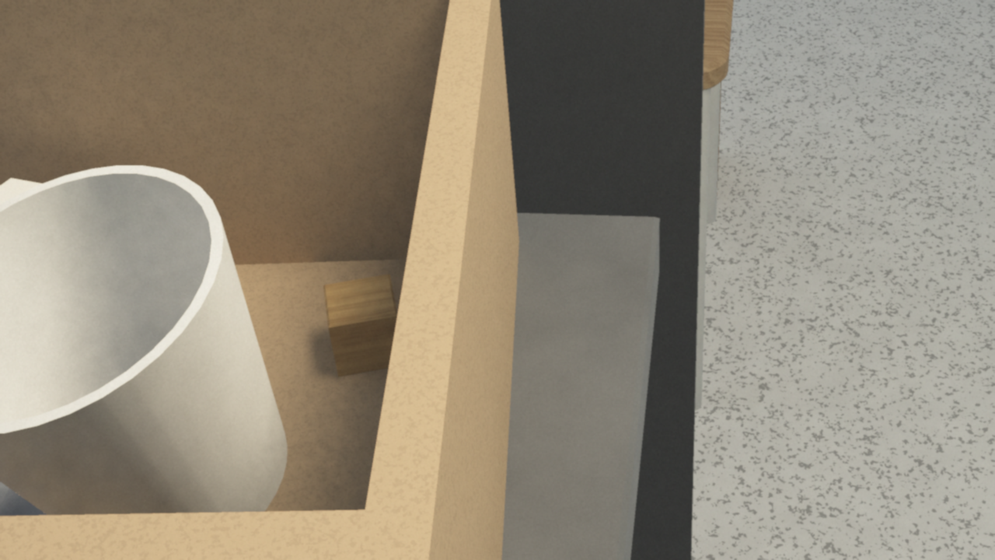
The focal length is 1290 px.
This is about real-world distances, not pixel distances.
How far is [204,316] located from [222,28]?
17.4 centimetres

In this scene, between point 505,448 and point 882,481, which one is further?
point 882,481

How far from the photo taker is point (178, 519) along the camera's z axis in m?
0.246

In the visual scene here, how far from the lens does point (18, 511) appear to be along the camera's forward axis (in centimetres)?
40.1

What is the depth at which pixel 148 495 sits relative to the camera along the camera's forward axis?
318mm

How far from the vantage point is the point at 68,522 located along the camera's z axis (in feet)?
0.813

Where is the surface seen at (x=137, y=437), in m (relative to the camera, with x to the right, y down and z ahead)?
(-0.084, 0.037, 0.301)

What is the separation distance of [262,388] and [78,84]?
177mm

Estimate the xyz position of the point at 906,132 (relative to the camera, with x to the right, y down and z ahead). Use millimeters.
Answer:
(623, -224, 1969)

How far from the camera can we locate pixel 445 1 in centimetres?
43.4

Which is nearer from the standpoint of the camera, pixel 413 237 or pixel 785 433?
pixel 413 237

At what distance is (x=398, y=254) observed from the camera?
1.644 ft

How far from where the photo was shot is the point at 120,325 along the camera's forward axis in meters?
0.371

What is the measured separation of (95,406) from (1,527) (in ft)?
0.141

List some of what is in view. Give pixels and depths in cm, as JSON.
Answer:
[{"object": "cup", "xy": [102, 316], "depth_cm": 36.8}]

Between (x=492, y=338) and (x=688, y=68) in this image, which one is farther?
(x=688, y=68)

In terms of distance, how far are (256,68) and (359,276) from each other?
0.296ft

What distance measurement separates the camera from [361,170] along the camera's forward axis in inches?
18.81
